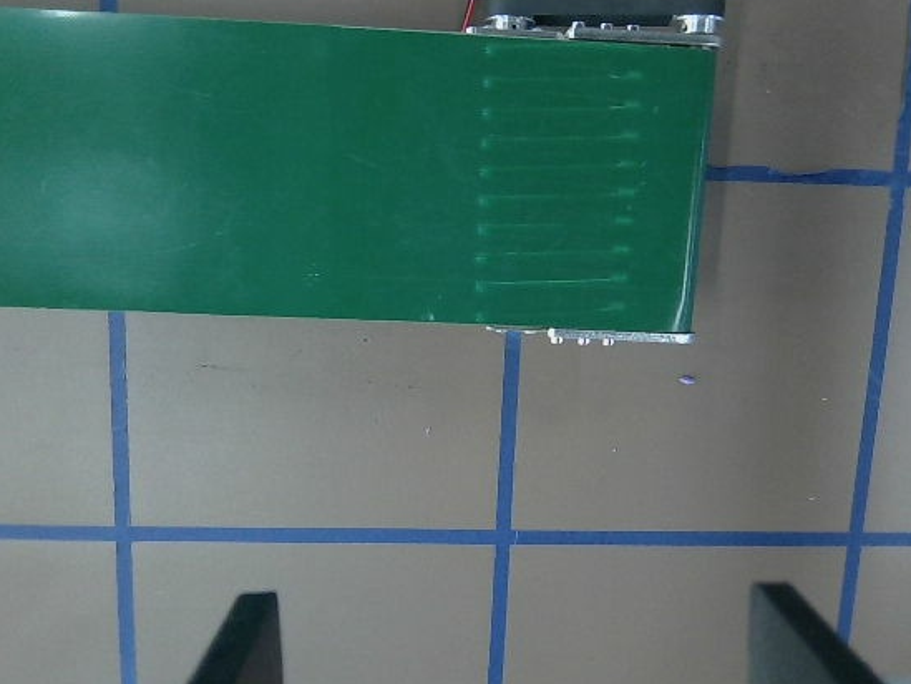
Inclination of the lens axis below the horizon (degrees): 78
